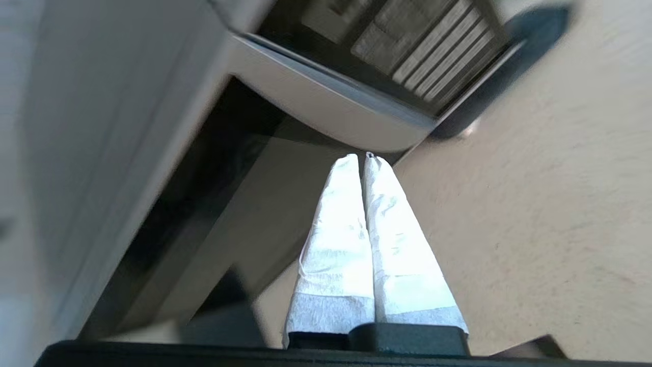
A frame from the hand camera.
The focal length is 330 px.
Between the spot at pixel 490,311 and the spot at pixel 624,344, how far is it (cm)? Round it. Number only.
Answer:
10
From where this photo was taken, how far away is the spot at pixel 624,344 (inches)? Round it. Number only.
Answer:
11
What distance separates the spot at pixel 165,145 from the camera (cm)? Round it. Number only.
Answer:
18
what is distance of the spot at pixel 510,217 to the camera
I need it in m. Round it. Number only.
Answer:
0.33
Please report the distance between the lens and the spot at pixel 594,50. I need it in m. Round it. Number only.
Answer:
0.30
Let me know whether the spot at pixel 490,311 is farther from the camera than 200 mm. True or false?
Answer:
true
